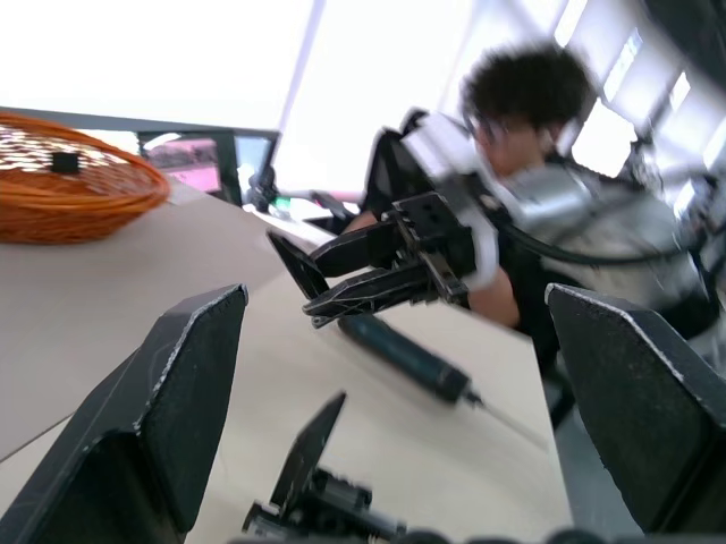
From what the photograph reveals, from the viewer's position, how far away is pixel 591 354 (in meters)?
0.08

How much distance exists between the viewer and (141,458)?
6.0 cm

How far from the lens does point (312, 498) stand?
0.24 meters

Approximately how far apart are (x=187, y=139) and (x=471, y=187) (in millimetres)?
823

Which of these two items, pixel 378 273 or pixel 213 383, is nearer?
pixel 213 383

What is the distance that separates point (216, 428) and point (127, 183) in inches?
25.20

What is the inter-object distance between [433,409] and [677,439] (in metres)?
0.41

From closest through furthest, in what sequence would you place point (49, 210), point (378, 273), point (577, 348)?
1. point (577, 348)
2. point (378, 273)
3. point (49, 210)

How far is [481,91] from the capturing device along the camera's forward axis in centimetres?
87.6

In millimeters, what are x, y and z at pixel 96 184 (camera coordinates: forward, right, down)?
(607, -362, -117)

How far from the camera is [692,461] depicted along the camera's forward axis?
0.06 meters

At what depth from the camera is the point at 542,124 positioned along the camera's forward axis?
837 millimetres

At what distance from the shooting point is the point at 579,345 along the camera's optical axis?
8.9 cm

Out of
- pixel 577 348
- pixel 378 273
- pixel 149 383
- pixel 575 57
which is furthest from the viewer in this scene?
pixel 575 57

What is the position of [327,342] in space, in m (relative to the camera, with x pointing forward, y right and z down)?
(0.502, -0.039, 0.082)

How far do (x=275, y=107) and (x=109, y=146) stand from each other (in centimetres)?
83.3

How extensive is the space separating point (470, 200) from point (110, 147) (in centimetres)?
56.7

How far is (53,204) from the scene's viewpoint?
413mm

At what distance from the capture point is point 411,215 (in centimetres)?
25.6

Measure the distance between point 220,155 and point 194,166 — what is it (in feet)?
0.30

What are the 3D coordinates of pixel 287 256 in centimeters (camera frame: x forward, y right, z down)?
(26.4, -4.4, -0.8)

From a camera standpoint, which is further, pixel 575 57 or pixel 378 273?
pixel 575 57

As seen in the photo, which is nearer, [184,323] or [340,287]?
[184,323]
